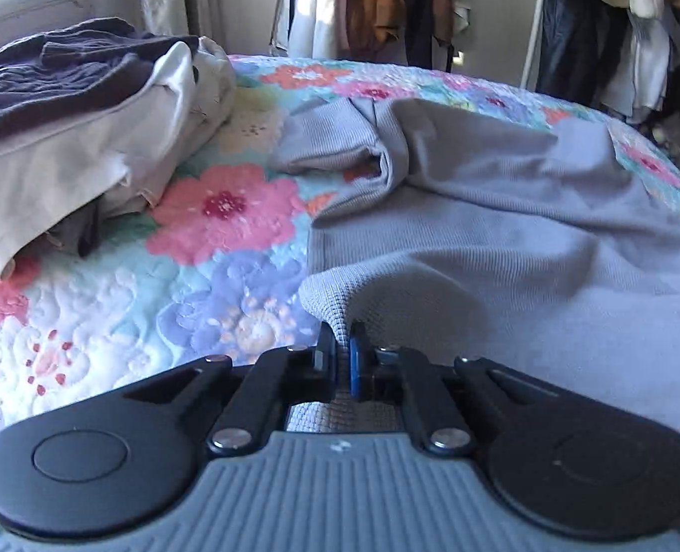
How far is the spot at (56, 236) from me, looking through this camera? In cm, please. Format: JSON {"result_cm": 26.7}
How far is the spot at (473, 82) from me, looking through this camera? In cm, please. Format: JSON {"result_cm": 72.2}
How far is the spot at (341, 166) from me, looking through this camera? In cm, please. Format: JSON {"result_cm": 36.0}
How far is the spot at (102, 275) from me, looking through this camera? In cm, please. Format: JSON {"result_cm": 26.5}
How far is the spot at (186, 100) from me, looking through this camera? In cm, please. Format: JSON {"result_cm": 33.0}
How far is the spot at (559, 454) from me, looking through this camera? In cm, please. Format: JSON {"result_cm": 5.4}
